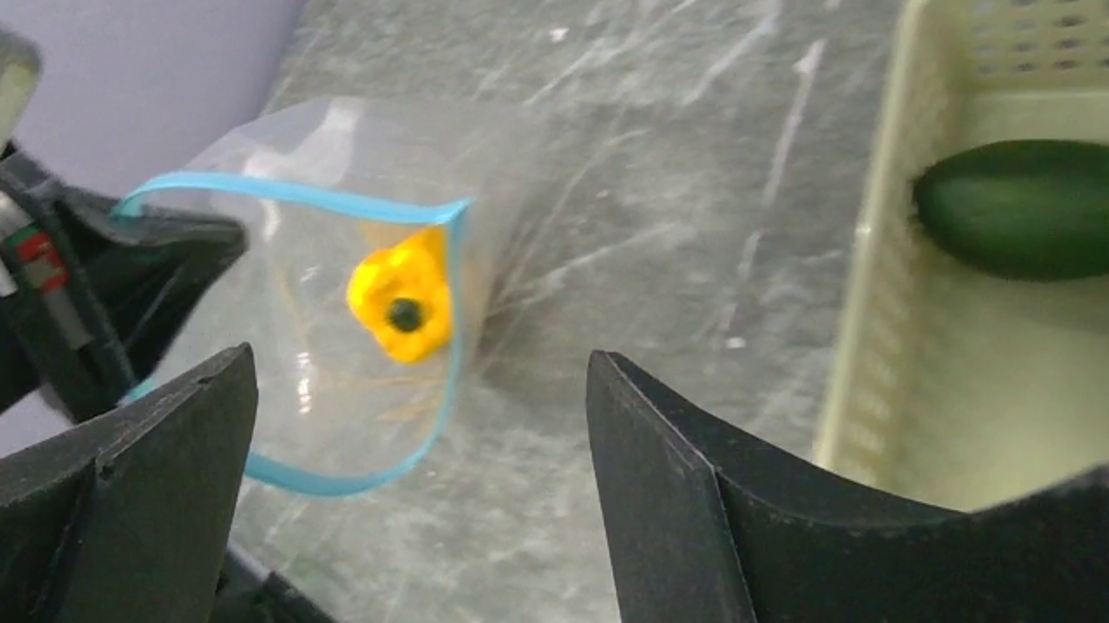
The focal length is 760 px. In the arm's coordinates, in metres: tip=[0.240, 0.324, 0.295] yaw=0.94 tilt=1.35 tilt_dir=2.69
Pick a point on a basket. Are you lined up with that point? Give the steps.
Basket: pixel (991, 373)
Spot straight below the gripper: (820, 504)
Error right in the image ≈ 0.079 m
Error up in the image ≈ 0.048 m
Image right, in the arm's axes = (cos(yaw), sin(yaw)) = (cos(0.94), sin(0.94)) = (0.590, 0.808)
Image up, in the arm's axes = (-sin(yaw), cos(yaw)) = (-0.808, 0.590)
Move = error right × image right + error up × image up = 0.079 × (0.590, 0.808) + 0.048 × (-0.808, 0.590) = (0.008, 0.092) m
Target = tip + move = (0.240, 0.324) + (0.008, 0.092) = (0.248, 0.416) m
Length of the move = √(0.008² + 0.092²) = 0.092 m
Lined up (within 0.02 m)? 0.092 ≥ 0.02, so no
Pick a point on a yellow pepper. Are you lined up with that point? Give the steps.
Yellow pepper: pixel (398, 299)
Spot straight below the gripper: (820, 504)
Error right in the image ≈ -0.187 m
Error up in the image ≈ 0.122 m
Image right, in the arm's axes = (cos(yaw), sin(yaw)) = (cos(0.94), sin(0.94)) = (0.590, 0.808)
Image up, in the arm's axes = (-sin(yaw), cos(yaw)) = (-0.808, 0.590)
Move = error right × image right + error up × image up = -0.187 × (0.590, 0.808) + 0.122 × (-0.808, 0.590) = (-0.209, -0.079) m
Target = tip + move = (0.240, 0.324) + (-0.209, -0.079) = (0.031, 0.245) m
Length of the move = √((-0.209)² + (-0.079)²) = 0.223 m
Lined up (within 0.02 m)? 0.223 ≥ 0.02, so no
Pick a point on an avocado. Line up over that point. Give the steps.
Avocado: pixel (1042, 209)
Spot straight below the gripper: (820, 504)
Error right in the image ≈ 0.113 m
Error up in the image ≈ 0.093 m
Image right, in the arm's axes = (cos(yaw), sin(yaw)) = (cos(0.94), sin(0.94)) = (0.590, 0.808)
Image up, in the arm's axes = (-sin(yaw), cos(yaw)) = (-0.808, 0.590)
Move = error right × image right + error up × image up = 0.113 × (0.590, 0.808) + 0.093 × (-0.808, 0.590) = (-0.008, 0.146) m
Target = tip + move = (0.240, 0.324) + (-0.008, 0.146) = (0.232, 0.470) m
Length of the move = √((-0.008)² + 0.146²) = 0.146 m
Lined up already (within 0.02 m)? 0.146 ≥ 0.02, so no
